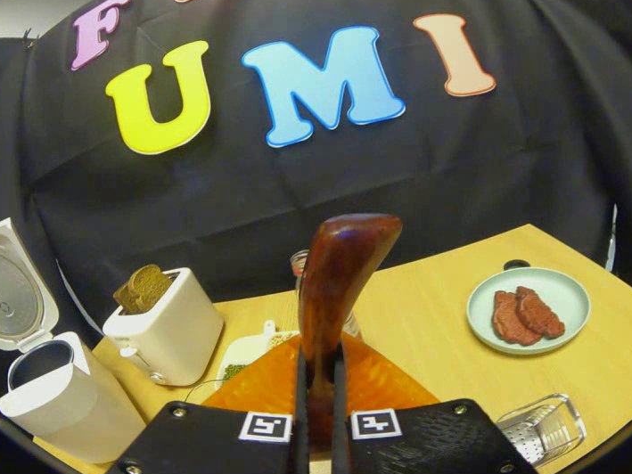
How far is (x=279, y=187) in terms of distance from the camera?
67.5 centimetres

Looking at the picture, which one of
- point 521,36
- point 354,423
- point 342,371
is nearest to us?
point 354,423

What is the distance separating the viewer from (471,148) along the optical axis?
2.046 feet

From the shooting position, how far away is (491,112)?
1.913 feet

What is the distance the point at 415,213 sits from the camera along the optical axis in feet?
2.268

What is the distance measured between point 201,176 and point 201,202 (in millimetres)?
75

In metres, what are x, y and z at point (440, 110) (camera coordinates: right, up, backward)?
(0.310, 0.350, -0.594)

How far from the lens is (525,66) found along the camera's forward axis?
20.07 inches

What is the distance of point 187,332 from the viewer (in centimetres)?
43.2

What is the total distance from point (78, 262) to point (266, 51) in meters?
0.952

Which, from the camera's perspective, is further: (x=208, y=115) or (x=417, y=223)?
(x=417, y=223)

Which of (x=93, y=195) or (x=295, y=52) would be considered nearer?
(x=295, y=52)

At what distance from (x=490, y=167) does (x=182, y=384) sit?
0.888 meters

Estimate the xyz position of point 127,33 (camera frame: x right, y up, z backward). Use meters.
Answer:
(-0.576, 0.672, -0.493)

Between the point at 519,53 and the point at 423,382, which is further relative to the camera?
the point at 519,53

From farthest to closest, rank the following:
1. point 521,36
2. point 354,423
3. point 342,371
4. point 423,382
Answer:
point 521,36 → point 423,382 → point 342,371 → point 354,423

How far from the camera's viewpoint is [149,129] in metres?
0.609

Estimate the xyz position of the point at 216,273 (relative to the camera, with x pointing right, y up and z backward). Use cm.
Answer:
(-27.7, -12.0, -75.8)

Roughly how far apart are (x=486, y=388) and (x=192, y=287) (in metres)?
0.501

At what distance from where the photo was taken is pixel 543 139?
0.581 metres

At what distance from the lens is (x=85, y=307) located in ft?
2.603

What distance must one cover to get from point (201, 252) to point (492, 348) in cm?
70.7

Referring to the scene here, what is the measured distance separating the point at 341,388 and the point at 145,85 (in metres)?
0.843
